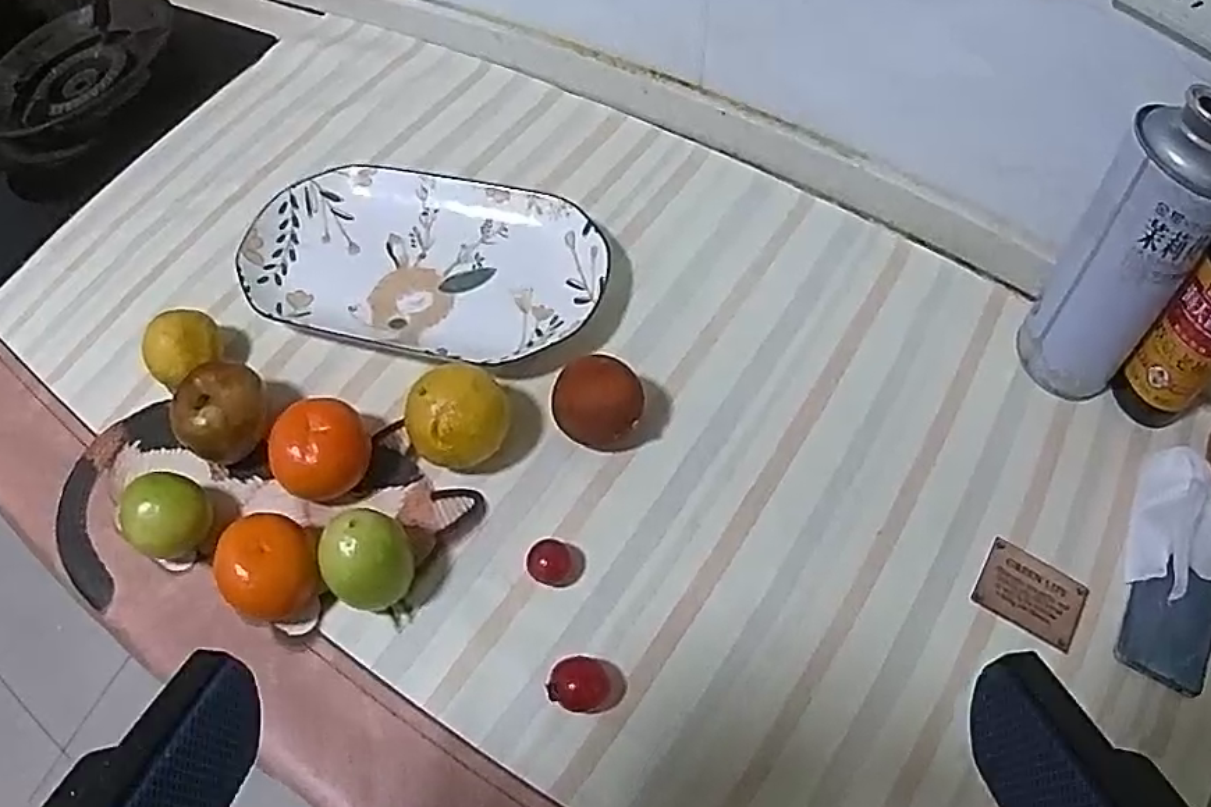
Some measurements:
Operator: Which direction, left or right, is a sideways-moving arm going if it passes over the phone before the dark reddish fruit near x=600, y=404?
Robot: Left.
Operator: Numbering them 1 and 2 from the left in this photo, which gets number 1, the brown pear or the phone?
Robot: The brown pear.
Operator: With the gripper at the image centre, which of its sides is more likely to bump the plate near x=301, y=241, right or left?
Robot: Left.
Operator: If you sort the dark reddish fruit near x=600, y=404 and the brown pear by negative x ascending, which is at index 0, the brown pear or the dark reddish fruit near x=600, y=404?
Robot: The dark reddish fruit.
